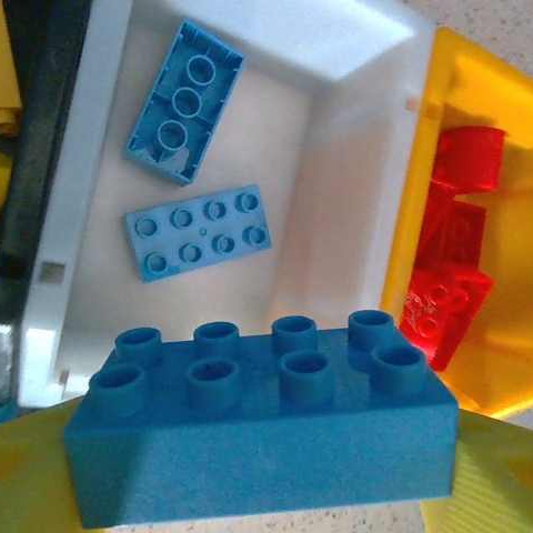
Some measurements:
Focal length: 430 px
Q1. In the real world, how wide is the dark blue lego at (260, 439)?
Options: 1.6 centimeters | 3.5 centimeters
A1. 3.5 centimeters

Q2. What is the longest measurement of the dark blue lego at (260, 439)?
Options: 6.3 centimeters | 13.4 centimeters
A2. 6.3 centimeters

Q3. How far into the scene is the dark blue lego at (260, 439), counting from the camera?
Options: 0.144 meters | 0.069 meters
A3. 0.069 meters

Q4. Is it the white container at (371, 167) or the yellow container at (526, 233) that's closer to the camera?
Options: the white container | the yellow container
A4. the white container

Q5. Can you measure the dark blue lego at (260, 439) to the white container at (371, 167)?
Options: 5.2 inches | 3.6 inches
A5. 5.2 inches

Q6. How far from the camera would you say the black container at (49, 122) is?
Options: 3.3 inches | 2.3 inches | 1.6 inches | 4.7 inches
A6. 4.7 inches

